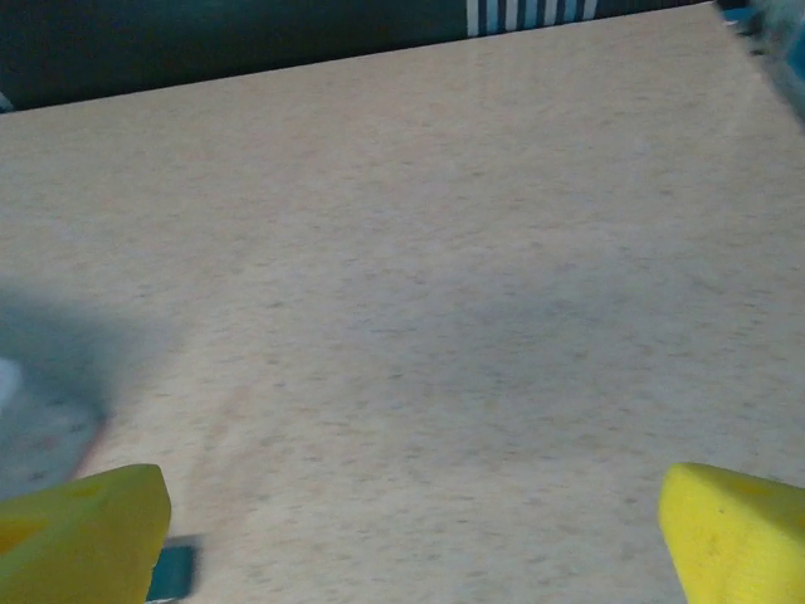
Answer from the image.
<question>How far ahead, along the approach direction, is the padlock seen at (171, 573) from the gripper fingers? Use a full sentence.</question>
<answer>Counting only the direction the gripper points, the padlock seen at (171, 573) is ahead of the jaw tips by 9.9 cm.</answer>
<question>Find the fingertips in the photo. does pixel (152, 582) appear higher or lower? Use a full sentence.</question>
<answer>In the photo, pixel (152, 582) appears lower than the fingertips.</answer>
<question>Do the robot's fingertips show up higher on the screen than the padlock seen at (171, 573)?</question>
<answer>Yes.</answer>
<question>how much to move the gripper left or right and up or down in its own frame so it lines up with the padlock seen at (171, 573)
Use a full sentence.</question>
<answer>The alignment correction needed for the padlock seen at (171, 573) in the end effector's frame is 12.4 cm left and 16.6 cm down.</answer>
